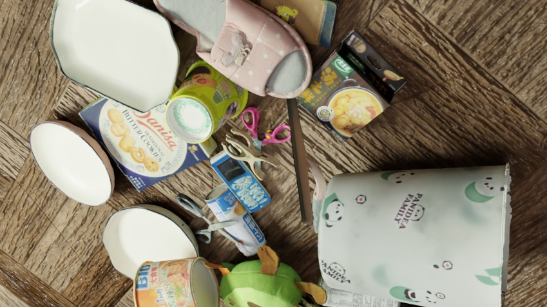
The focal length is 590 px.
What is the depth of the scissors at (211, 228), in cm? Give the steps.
Opposite edges: (176, 196), (255, 253)
Actual size parallel to the image plane: about 17.7 cm
Size in pixels = sqrt((255 - 176)^2 + (253 - 196)^2) = 97 px
Depth = focal length * actual size / size in pixels = 590 * 17.7 / 97 = 107.7 cm
